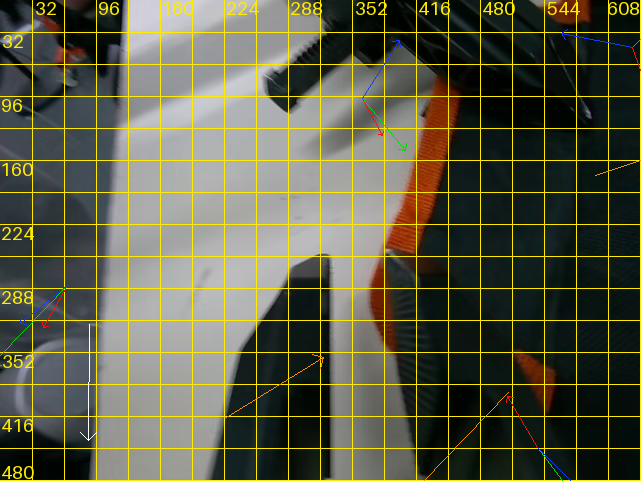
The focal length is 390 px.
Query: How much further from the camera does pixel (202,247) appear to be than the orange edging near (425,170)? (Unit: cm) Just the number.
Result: 2.5
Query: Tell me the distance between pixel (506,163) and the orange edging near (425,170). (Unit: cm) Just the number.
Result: 2.6
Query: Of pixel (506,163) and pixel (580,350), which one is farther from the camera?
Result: pixel (506,163)
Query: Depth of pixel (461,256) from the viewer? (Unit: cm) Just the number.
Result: 11.7
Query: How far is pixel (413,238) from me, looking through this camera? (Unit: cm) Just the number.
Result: 12.3
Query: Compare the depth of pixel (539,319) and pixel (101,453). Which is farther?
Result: pixel (101,453)
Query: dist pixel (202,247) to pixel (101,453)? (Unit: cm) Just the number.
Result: 7.9
